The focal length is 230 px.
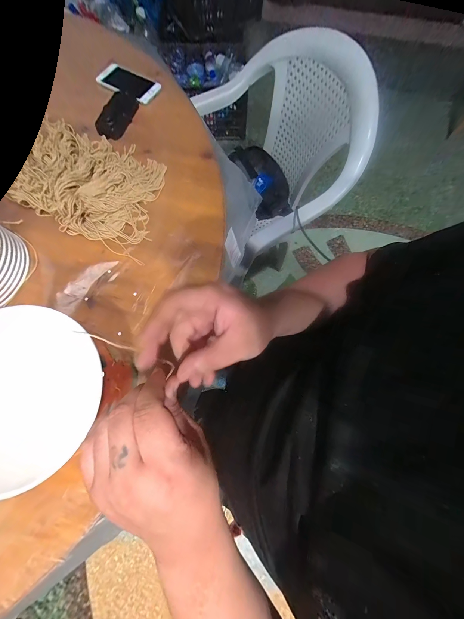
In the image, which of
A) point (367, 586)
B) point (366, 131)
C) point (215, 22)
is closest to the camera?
point (367, 586)

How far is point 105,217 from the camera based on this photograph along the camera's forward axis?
385 mm

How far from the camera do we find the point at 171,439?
0.164m

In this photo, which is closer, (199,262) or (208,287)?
(208,287)

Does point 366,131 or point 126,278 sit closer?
point 126,278

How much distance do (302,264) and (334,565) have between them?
3.889 feet

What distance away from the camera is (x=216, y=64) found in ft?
3.544

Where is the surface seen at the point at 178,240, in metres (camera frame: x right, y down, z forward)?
(-0.092, -0.117, 0.388)

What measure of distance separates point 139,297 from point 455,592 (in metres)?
0.413

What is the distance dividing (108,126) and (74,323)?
1.397ft

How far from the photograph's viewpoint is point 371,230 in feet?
4.381

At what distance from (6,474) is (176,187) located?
442 millimetres

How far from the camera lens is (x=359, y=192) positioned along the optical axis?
139.2cm

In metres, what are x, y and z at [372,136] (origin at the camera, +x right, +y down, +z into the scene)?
(0.393, -0.483, 0.636)

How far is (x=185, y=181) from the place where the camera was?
42.8 centimetres

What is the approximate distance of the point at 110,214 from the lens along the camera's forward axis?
0.387m

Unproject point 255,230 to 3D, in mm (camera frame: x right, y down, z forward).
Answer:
(87, -297, 848)

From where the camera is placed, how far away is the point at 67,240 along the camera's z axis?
0.384 m

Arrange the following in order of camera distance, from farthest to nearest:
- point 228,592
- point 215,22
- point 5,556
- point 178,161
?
point 215,22 → point 178,161 → point 5,556 → point 228,592

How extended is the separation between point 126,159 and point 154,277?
0.243 metres

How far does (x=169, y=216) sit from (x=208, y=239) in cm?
8.1

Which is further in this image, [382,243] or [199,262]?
[382,243]

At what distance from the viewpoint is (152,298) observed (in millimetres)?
366
